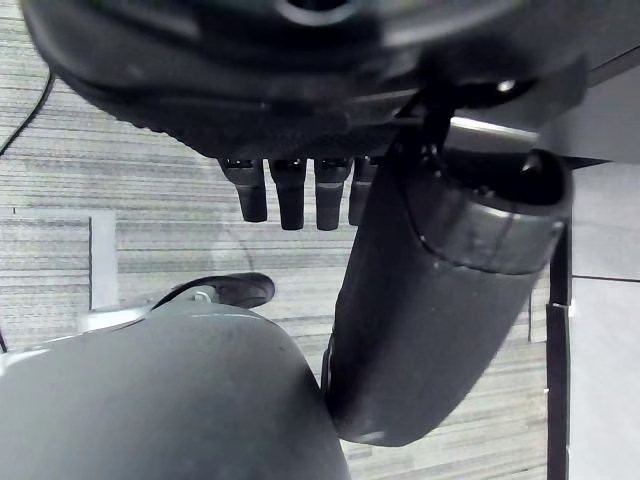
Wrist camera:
What depth does the camera see pixel (537,295) at? Answer: 33.3 inches
Pixel (252,249) closer than 20 inches to the lens? Answer: no
Relative to the camera, is pixel (339,456) nearer than pixel (617,64)? Answer: yes
please estimate depth for pixel (147,300) Answer: 22.6 inches
What's the depth of pixel (191,173) in this frame? Answer: 23.4 inches
distance pixel (191,173) and pixel (537,295) Answer: 36.3 inches
For this image, determine the depth of pixel (60,111). Answer: 21.1 inches
